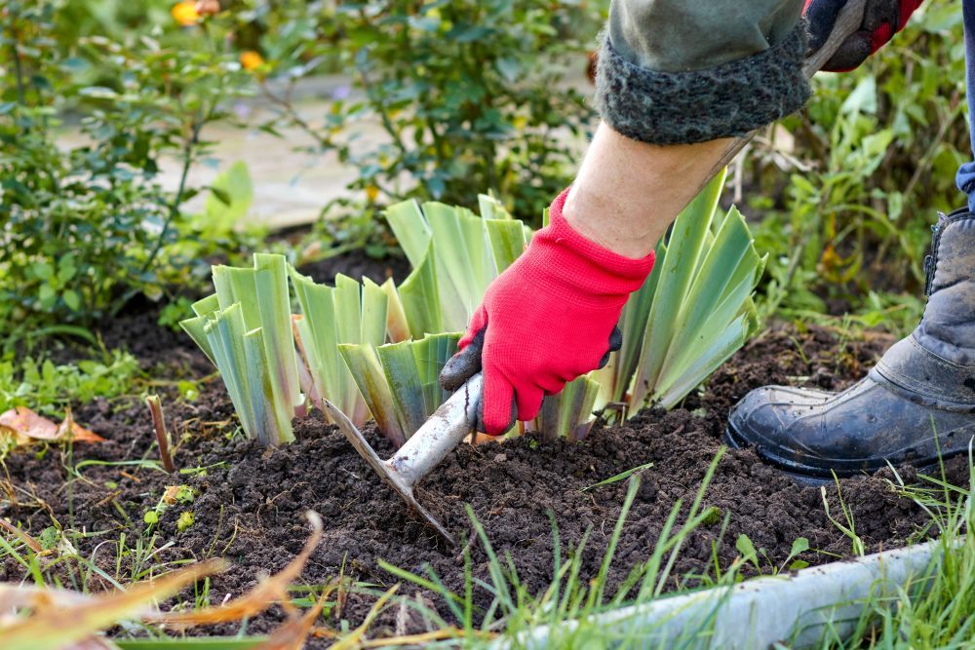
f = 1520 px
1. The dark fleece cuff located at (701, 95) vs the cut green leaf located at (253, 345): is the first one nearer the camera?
yes
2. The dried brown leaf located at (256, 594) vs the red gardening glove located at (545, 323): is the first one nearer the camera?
yes
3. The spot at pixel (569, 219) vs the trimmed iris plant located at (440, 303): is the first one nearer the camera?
yes
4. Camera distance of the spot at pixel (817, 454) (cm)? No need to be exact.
The spot at pixel (817, 454) sits about 114 cm away.
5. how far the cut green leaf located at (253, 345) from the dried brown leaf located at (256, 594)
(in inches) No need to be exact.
Roughly 15 in.
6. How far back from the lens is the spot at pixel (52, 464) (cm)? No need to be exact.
The depth is 122 cm.
